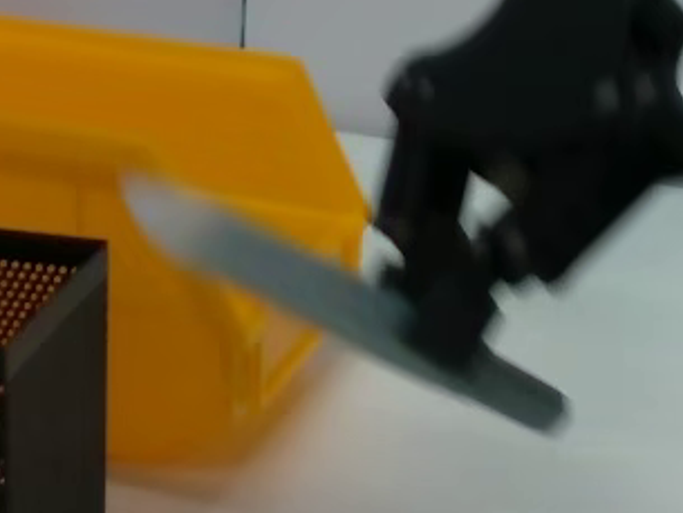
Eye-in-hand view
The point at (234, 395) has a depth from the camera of 447mm.
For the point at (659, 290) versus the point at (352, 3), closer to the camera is the point at (659, 290).
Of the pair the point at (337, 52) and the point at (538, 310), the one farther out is the point at (337, 52).
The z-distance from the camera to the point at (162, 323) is 447mm.
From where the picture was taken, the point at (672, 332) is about 618mm away.
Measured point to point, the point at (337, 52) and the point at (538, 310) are 341mm apart.
